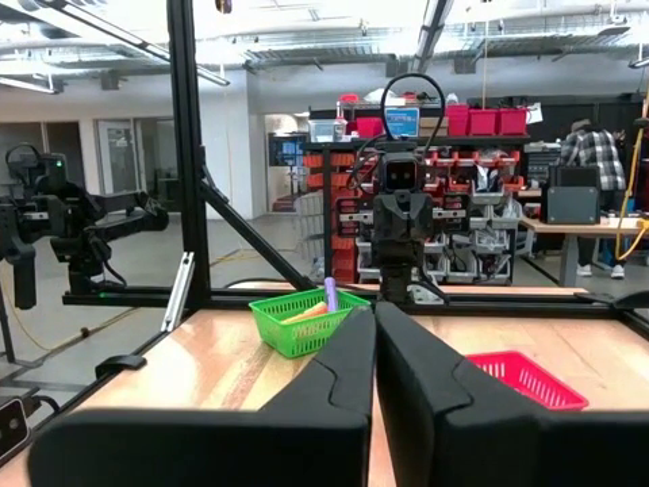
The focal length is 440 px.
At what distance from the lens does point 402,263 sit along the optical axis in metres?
0.75

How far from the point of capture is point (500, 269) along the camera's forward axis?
2.16 metres

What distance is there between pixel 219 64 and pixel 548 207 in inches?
142.52

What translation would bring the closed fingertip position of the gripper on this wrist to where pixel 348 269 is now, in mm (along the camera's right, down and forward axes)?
(127, 134, 2446)

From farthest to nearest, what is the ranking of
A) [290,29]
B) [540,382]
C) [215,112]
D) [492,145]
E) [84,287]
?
[215,112], [290,29], [492,145], [84,287], [540,382]

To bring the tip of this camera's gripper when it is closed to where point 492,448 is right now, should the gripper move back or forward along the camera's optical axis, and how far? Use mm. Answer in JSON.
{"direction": "back", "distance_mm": 65}

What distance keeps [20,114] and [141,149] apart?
4.258 feet

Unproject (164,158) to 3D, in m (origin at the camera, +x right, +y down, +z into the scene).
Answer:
(-1.655, -0.874, 4.535)

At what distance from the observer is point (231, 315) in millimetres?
774

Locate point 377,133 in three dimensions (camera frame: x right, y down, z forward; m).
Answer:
(0.292, -0.603, 2.402)

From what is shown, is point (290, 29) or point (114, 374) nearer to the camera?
point (114, 374)

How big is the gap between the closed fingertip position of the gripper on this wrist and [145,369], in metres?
0.55

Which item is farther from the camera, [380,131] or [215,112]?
[215,112]

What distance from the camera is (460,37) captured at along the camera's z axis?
4052 mm

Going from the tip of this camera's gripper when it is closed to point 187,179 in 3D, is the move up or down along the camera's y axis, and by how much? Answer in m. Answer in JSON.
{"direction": "up", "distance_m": 0.129}

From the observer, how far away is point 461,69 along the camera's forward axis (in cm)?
435.0

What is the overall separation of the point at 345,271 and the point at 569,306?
1.85 metres

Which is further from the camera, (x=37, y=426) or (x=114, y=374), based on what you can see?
(x=114, y=374)

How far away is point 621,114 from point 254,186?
11.822ft

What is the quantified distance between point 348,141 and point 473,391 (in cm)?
254.3

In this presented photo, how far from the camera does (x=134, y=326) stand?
2.79 meters

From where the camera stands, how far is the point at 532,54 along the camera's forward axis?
421.4cm

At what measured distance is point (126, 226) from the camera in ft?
2.71

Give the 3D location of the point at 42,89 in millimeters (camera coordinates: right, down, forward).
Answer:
(-2867, -1561, 4442)

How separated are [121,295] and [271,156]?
13.154ft

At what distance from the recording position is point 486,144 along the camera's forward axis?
6.773 ft

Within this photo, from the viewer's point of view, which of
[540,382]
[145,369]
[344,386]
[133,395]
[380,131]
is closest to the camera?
[344,386]
